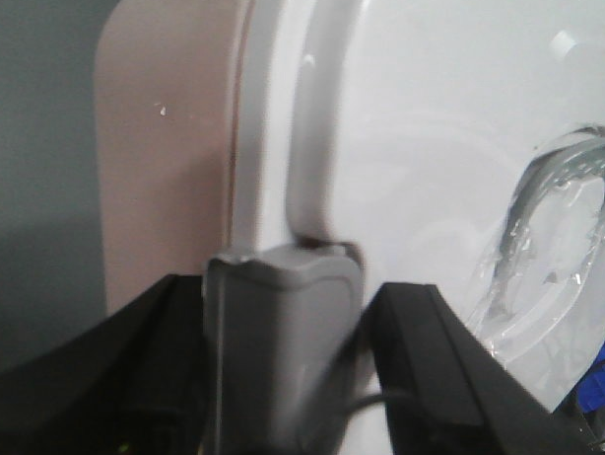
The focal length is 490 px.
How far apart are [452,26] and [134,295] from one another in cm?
10.8

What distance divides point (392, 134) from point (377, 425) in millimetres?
98

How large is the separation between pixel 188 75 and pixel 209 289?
0.144 feet

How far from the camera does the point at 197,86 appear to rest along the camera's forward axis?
0.097m

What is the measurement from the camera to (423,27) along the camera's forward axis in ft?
0.331

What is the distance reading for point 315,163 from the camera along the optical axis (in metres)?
0.097

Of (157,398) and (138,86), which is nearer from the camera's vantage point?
(157,398)

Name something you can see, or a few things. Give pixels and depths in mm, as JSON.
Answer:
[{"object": "bin", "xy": [166, 171], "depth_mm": 111}, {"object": "grey latch", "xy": [283, 329], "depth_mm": 90}]

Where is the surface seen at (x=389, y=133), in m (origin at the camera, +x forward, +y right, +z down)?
(0.106, 0.019, -0.021)

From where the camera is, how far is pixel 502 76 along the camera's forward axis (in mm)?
128

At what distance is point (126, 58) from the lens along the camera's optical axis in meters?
0.111

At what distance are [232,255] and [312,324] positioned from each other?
0.021 meters

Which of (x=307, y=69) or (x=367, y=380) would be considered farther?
(x=367, y=380)

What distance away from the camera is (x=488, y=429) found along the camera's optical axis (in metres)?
0.066

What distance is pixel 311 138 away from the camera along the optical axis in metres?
0.095

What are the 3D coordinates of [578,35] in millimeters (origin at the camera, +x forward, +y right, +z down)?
(148, 84, -59)

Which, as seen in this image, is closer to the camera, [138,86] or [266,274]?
[266,274]

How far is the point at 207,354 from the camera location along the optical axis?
0.096m
